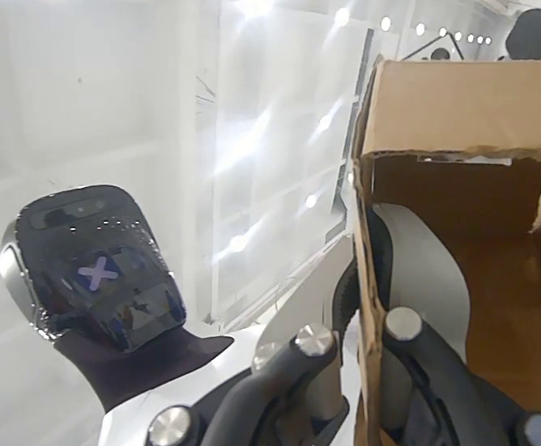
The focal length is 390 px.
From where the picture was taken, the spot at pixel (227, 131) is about 4.67 m away.
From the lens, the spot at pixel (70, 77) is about 3.59 m away.
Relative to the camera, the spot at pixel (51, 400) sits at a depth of 4.05 m.
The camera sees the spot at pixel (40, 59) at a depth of 3.43 m.
